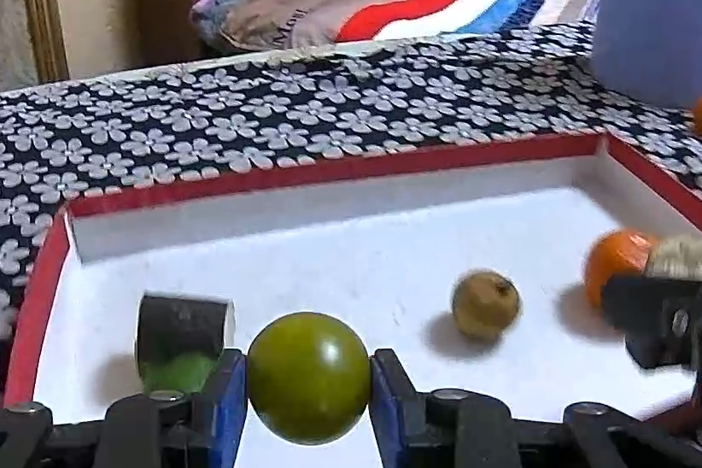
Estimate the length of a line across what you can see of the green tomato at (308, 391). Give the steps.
True size ≈ 3.1 cm
Endpoints: (308, 312), (308, 443)
Size in the image = 443 - 312 = 131 px
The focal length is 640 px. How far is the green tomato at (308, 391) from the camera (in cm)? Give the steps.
Depth = focal length × true size / size in the image = 640 × 3.1 / 131 = 15.1 cm
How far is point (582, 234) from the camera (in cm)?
32.5
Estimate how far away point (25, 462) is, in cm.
7.7
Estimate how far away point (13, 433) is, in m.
0.085
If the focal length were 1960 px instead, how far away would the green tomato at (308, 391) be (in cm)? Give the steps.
Depth = focal length × true size / size in the image = 1960 × 3.1 / 131 = 46.4 cm
